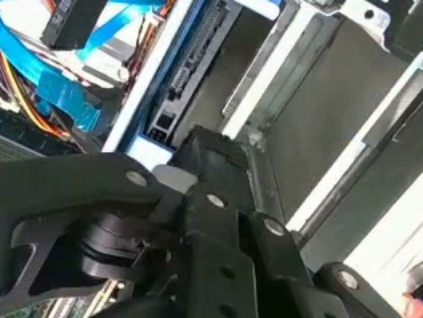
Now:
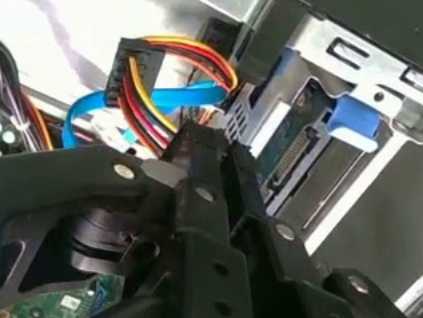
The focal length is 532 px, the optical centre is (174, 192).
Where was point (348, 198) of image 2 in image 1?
[263, 77]
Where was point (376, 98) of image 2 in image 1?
out of view
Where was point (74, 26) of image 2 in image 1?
out of view
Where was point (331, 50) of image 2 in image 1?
out of view
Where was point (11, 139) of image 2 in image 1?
out of view
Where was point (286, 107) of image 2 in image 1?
out of view
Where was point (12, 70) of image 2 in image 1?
out of view
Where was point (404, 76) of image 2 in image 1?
out of view
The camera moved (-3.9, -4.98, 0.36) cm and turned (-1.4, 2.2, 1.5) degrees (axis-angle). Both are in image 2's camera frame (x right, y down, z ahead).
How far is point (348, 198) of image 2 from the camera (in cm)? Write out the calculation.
In image 1: (263, 77)
Lens distortion: small
Without the rotation = (263, 77) rotated by (1.4, -2.2, -1.5) degrees = (239, 62)
Disparity in y = 62 - 198 = -136 px
Pixels from centre = 62 - 192 = -130 px
Depth = (focal length · move down - pixels from centre · move ahead) / disparity = (532 · (-4.98) - (-130) · 0.36) / (-136) = (-2649.36 - (-46.8)) / (-136) = -2602.56 / (-136) = 19.1 cm
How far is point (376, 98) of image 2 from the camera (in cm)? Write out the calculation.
In image 1: out of view, so can't triangulate
Estimated depth ≈ 16.8 cm
